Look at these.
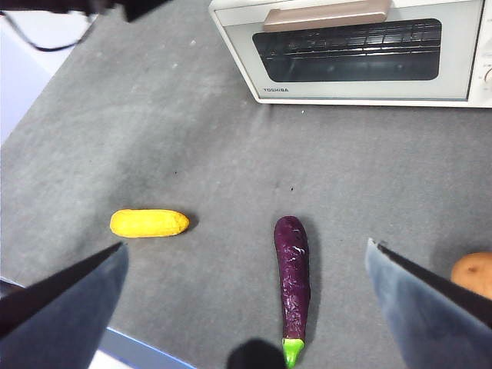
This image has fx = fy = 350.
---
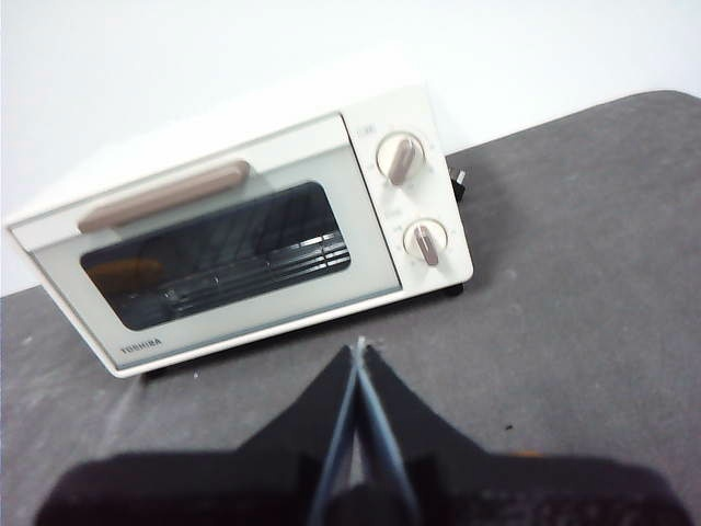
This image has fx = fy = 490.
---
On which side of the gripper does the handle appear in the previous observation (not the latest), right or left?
right
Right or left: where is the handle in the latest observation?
left
